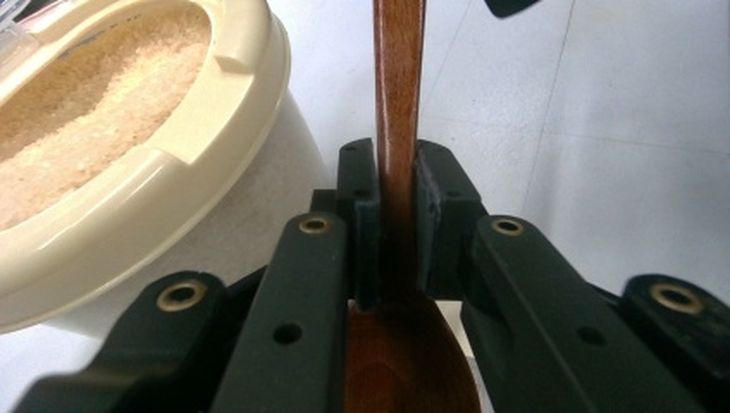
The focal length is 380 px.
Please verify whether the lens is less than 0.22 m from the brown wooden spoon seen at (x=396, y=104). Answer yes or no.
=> Yes.
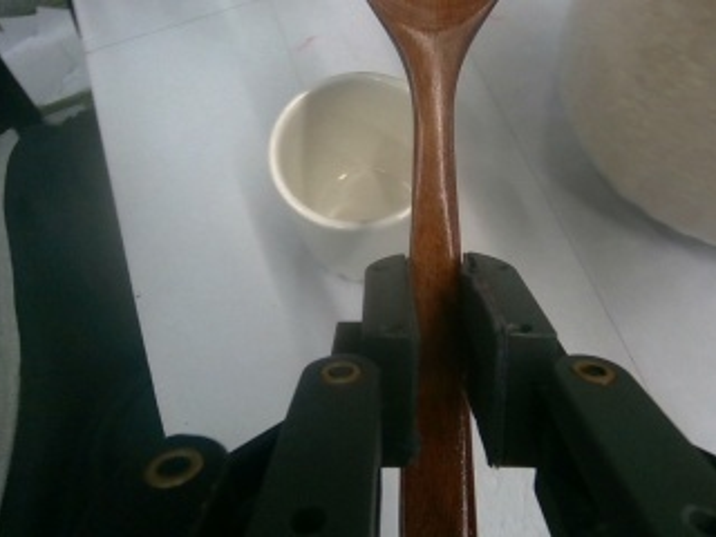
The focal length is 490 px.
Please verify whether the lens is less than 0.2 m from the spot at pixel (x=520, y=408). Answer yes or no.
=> Yes.
